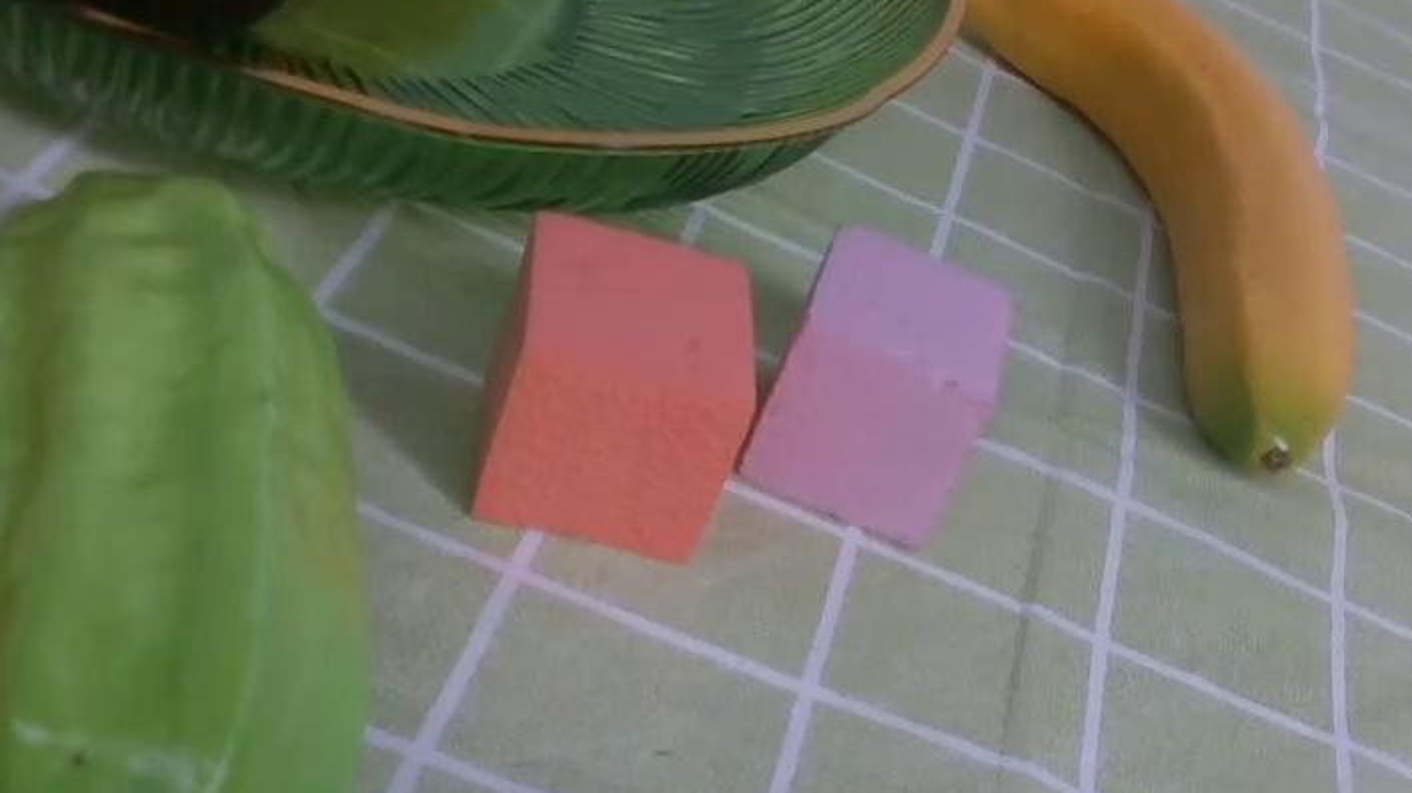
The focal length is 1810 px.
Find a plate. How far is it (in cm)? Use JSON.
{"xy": [617, 3], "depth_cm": 40.9}
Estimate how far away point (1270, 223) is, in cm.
38.8
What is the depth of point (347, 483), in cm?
23.1
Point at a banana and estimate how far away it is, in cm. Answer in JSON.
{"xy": [1080, 23], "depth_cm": 44.7}
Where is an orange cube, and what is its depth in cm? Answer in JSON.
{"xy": [625, 347], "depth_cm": 26.7}
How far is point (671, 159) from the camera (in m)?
0.31
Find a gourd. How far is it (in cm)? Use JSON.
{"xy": [127, 687], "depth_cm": 18.7}
